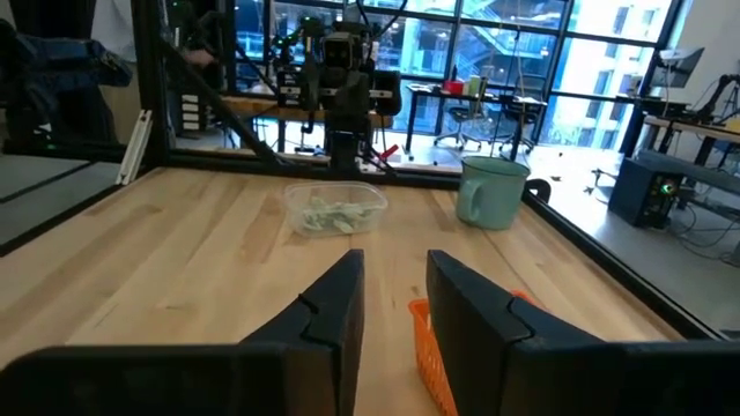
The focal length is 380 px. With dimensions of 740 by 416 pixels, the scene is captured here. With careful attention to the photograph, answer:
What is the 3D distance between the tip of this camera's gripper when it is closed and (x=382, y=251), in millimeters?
394

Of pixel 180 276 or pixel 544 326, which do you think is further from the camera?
pixel 180 276

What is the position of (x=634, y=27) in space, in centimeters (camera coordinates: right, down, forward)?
(294.6, -197.4, 411.6)

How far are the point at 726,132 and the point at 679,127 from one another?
0.400 meters

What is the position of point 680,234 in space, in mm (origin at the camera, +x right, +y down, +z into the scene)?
(2520, 224, 3001)

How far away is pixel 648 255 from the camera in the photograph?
257.9cm

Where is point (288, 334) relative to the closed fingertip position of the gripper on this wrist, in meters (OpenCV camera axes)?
(-0.023, 0.002, -0.048)

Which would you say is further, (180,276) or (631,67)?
(631,67)

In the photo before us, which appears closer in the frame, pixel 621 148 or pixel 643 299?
pixel 643 299

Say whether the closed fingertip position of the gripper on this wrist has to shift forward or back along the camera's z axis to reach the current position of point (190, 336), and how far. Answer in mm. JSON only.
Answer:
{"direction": "forward", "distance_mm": 212}

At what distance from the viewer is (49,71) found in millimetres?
689

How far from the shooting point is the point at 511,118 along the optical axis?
13.681 ft

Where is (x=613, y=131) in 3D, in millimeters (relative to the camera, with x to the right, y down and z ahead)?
(2920, -890, 4435)

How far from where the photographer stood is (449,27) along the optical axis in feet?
13.557

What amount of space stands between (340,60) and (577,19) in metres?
4.659

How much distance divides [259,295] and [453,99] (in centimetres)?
395.8

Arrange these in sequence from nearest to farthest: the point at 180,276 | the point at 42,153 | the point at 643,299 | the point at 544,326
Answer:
the point at 544,326
the point at 180,276
the point at 643,299
the point at 42,153

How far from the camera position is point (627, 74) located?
425.4cm

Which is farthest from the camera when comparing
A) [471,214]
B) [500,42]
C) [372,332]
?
[500,42]

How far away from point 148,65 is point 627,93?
200.54 inches

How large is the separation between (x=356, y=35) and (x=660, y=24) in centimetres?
509.4

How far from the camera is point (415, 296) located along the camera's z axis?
0.411 m

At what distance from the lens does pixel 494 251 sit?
0.533m

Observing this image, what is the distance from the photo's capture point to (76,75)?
745 mm

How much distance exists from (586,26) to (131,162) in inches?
192.55

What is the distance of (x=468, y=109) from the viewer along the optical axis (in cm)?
419.4

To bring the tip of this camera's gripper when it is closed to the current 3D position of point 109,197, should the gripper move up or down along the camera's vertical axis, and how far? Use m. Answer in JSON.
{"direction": "up", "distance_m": 0.032}
